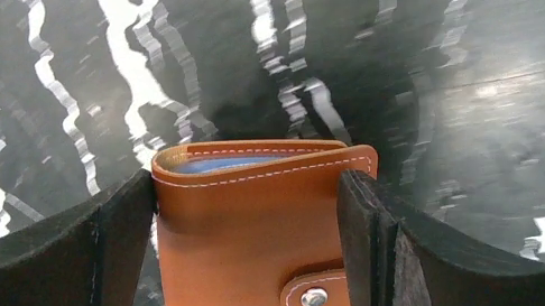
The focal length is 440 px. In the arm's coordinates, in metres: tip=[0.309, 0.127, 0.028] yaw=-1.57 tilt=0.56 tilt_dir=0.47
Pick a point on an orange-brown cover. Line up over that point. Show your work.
Orange-brown cover: pixel (248, 234)
Where the gripper would land: (245, 177)
Error right in the picture ≈ 0.004 m
Error up in the picture ≈ -0.014 m
Picture right, in the arm's axes = (cos(yaw), sin(yaw)) = (cos(-1.57), sin(-1.57)) = (0.001, -1.000)
Picture up, in the arm's axes = (-sin(yaw), cos(yaw)) = (1.000, 0.001)
Move = error right · picture right + error up · picture up = 0.004 · (0.001, -1.000) + (-0.014) · (1.000, 0.001) = (-0.014, -0.004) m
Target = tip + move = (0.309, 0.127) + (-0.014, -0.004) = (0.295, 0.123) m
Distance to move = √((-0.014)² + (-0.004)²) = 0.015 m
Lined up to begin with (within 0.02 m)? 0.015 < 0.02, so yes
